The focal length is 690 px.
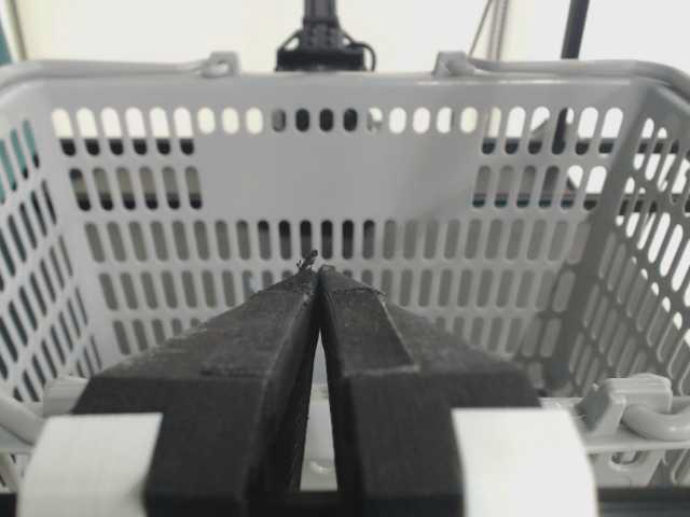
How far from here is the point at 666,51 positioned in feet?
3.99

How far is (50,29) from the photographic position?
40.78 inches

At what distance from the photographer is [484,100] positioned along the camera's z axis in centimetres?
37.5

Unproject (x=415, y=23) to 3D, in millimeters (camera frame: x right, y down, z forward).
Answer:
(131, -366, 1082)

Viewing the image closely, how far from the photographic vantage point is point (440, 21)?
108.5cm

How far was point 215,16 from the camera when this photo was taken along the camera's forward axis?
103.0cm

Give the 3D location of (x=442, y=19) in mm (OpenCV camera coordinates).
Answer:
(175, -373, 1086)

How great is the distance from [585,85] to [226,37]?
0.77 meters

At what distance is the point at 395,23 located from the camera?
1078 mm

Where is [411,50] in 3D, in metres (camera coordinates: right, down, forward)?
(0.126, -0.329, 1.100)

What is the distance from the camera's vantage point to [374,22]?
1073 millimetres

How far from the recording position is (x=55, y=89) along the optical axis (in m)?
0.37

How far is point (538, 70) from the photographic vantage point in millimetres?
373
